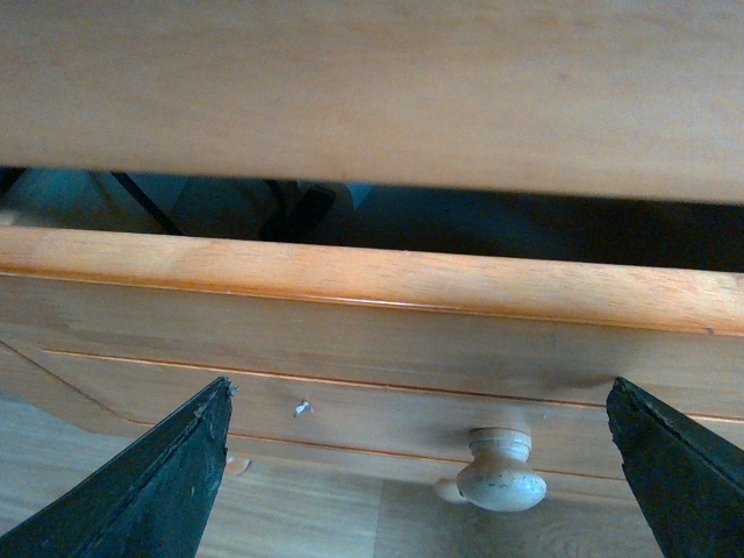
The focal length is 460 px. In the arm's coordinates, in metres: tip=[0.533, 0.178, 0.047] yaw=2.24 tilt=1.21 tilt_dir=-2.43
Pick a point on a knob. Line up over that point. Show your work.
Knob: pixel (500, 469)
Where the gripper would land: (408, 388)
Error right in the image ≈ 0.022 m
Error up in the image ≈ -0.008 m
Image right, in the arm's axes = (cos(yaw), sin(yaw)) = (cos(2.24), sin(2.24)) = (-0.620, 0.784)
Image up, in the arm's axes = (-sin(yaw), cos(yaw)) = (-0.784, -0.620)
Move = error right × image right + error up × image up = 0.022 × (-0.620, 0.784) + (-0.008) × (-0.784, -0.620) = (-0.007, 0.022) m
Target = tip + move = (0.533, 0.178) + (-0.007, 0.022) = (0.526, 0.200) m
Distance to move = √((-0.007)² + 0.022²) = 0.023 m
Lined up already (within 0.02 m)? 0.023 ≥ 0.02, so no
